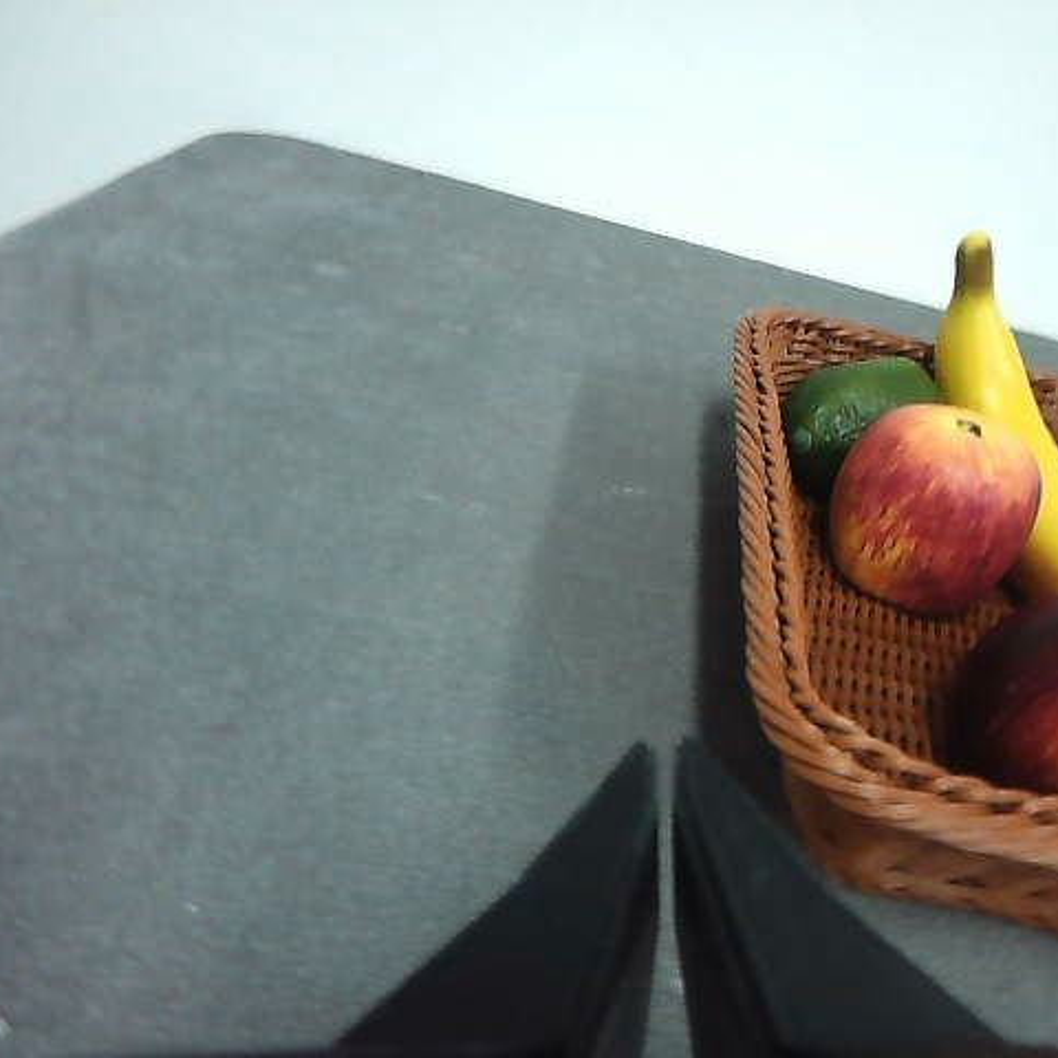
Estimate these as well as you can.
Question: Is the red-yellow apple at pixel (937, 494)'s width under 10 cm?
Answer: Yes

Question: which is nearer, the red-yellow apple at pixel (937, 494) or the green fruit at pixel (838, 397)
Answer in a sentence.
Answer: Pretty sure it's the red-yellow apple.

